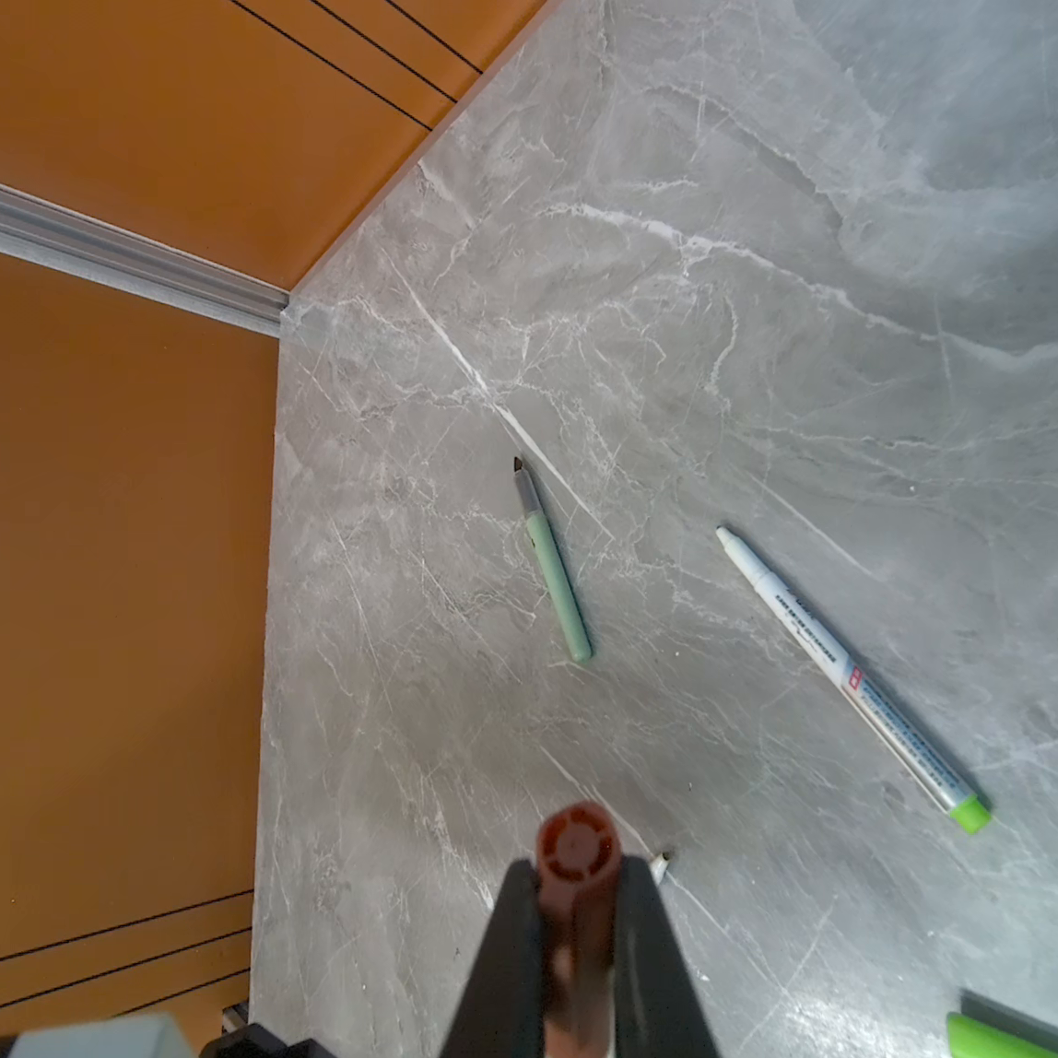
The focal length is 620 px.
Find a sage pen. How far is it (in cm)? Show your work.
Pixel: (555, 565)
Opposite edges: (514, 460), (584, 661)
Size in pixels = sqrt((584 - 514)^2 + (661 - 460)^2) = 213 px
Physical size: about 12.0 cm
Depth = focal length * physical size / size in pixels = 620 * 12.0 / 213 = 34.9 cm
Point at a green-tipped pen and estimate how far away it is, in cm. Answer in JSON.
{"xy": [854, 680], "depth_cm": 21.4}
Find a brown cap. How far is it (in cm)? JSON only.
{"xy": [578, 853], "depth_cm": 8.5}
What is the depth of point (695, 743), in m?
0.27
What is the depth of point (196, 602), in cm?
65.5
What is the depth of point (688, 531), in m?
0.28
